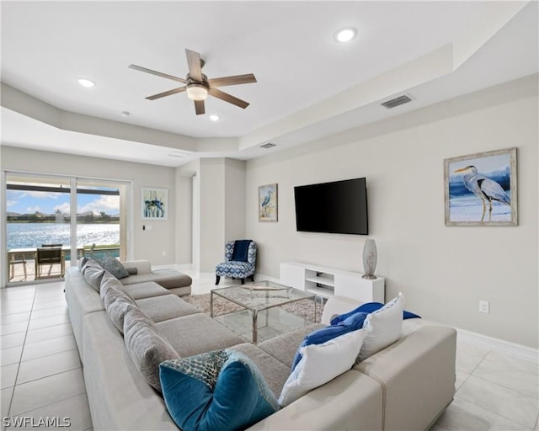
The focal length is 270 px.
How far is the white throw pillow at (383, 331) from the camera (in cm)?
148.0
